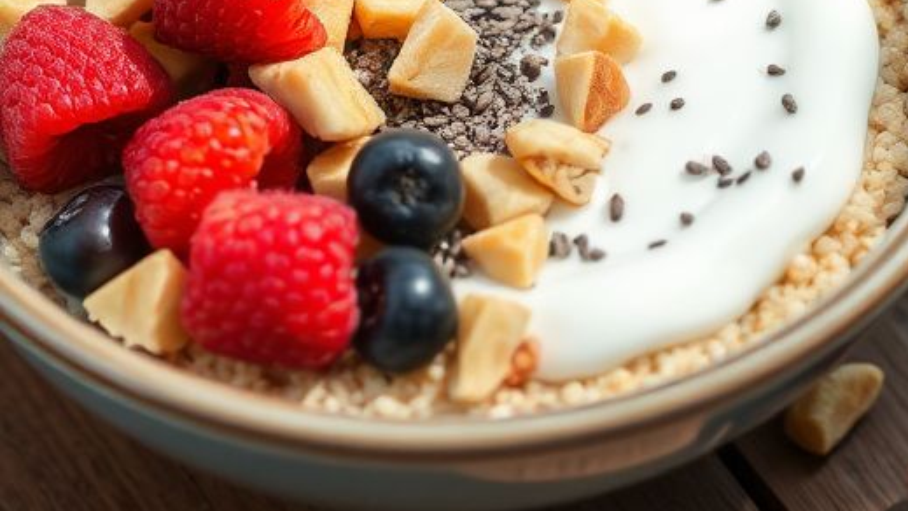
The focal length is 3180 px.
How far from the camera would you say the raspberry near (273, 279) is (centimeters)? Round it. Write numbers in words. Thirty-six centimetres
Give me the range from the camera to the toasted nut piece near (321, 95). In centimeters, please. Round it. Write numbers in words. Thirty-eight centimetres
Please tell me the depth of pixel (586, 462) as seen from the camera. In centimeters, please. Round it. Write numbers in words. Thirty-five centimetres
So how far away from us is pixel (868, 466) in this picture (centimeters)? Round it. Write numbers in words. Thirty-nine centimetres
How far is pixel (539, 144) from me, looking through this camera (centimeters)? Round it. Write numbers in words. Thirty-eight centimetres
